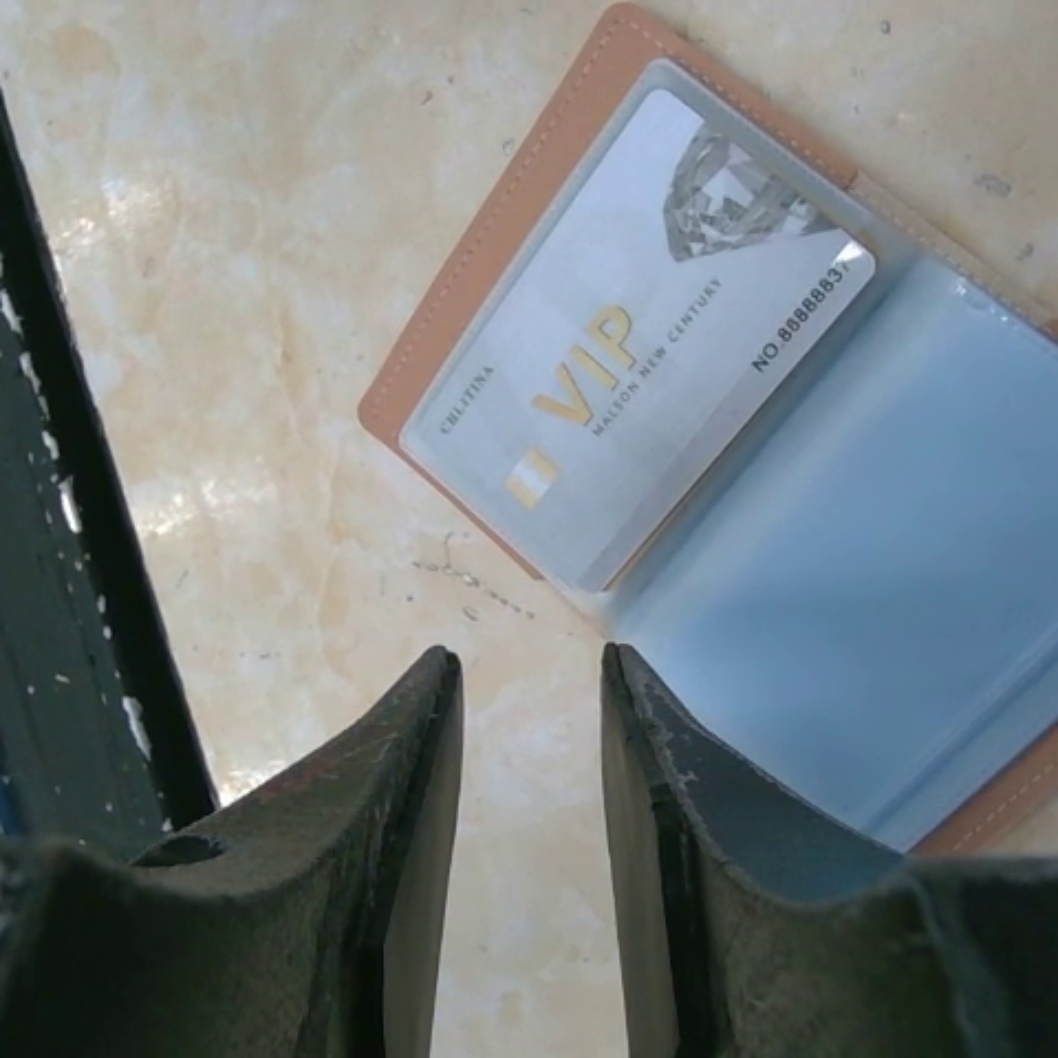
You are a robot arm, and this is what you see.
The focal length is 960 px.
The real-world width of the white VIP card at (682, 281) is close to 6 cm.
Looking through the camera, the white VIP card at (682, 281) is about 18 cm away.
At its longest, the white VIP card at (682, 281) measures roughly 9 cm.
